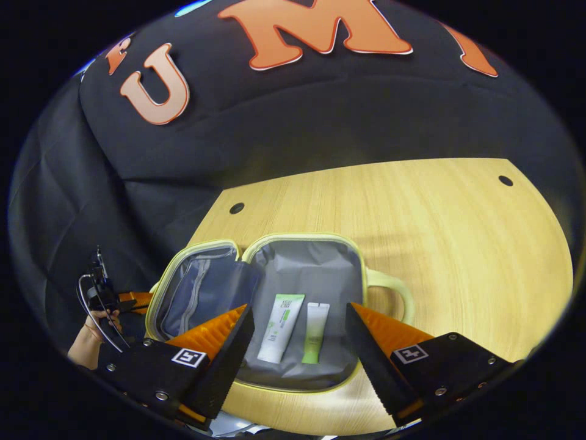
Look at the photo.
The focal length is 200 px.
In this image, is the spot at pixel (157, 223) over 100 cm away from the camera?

nope

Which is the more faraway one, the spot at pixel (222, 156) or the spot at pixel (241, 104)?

spot at pixel (222, 156)

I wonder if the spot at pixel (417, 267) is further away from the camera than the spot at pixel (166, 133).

nope

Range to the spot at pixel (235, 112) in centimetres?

40.8

